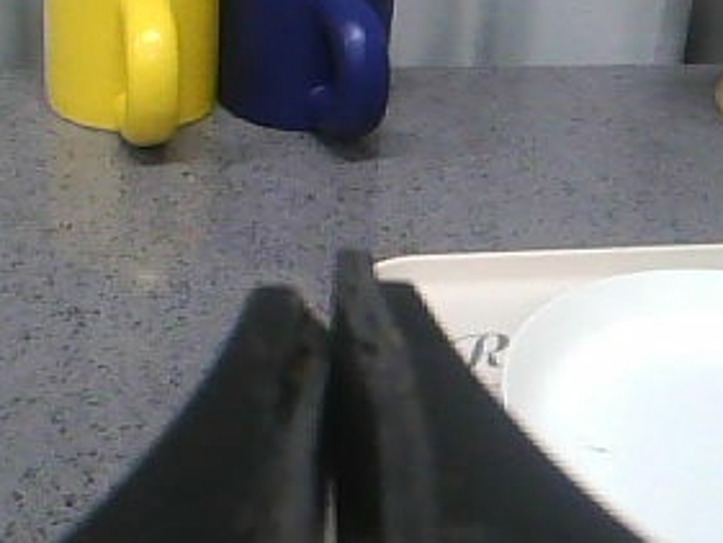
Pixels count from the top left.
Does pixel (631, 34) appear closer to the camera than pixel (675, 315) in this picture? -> No.
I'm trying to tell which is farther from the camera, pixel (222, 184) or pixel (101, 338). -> pixel (222, 184)
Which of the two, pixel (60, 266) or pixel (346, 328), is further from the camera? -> pixel (60, 266)
